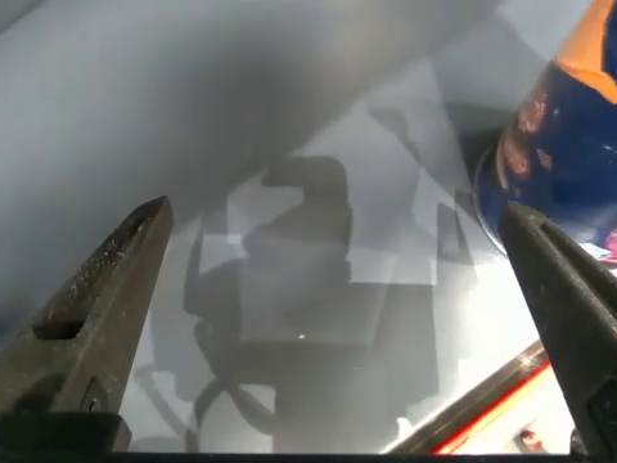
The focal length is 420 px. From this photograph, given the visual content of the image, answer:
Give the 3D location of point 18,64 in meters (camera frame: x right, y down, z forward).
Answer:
(-0.156, -0.090, 0.223)

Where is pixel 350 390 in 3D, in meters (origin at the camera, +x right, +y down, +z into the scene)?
(0.016, 0.060, 0.158)

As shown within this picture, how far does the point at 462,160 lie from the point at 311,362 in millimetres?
102

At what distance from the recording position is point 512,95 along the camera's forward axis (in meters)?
0.18

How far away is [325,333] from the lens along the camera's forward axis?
0.17 metres

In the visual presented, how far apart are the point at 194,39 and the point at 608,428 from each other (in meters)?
0.22

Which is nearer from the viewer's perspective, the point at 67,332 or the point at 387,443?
the point at 67,332

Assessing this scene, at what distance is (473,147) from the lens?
0.571 feet

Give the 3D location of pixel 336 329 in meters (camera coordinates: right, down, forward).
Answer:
(0.011, 0.039, 0.164)

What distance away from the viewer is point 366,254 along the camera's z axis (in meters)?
0.17

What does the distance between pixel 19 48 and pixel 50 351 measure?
223mm

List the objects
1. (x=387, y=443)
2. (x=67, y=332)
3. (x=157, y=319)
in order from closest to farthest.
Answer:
(x=67, y=332) < (x=387, y=443) < (x=157, y=319)

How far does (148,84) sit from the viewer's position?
0.680 feet

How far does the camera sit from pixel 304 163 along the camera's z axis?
184 mm

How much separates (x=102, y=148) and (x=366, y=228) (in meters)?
0.13

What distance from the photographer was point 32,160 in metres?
0.21

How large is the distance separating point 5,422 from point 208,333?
0.364 feet

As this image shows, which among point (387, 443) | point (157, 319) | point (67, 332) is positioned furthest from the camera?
point (157, 319)

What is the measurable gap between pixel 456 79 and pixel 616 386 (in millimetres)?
142

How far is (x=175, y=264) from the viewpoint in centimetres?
18.2

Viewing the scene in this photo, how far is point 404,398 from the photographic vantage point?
6.07 inches

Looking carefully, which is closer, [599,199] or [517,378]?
[599,199]
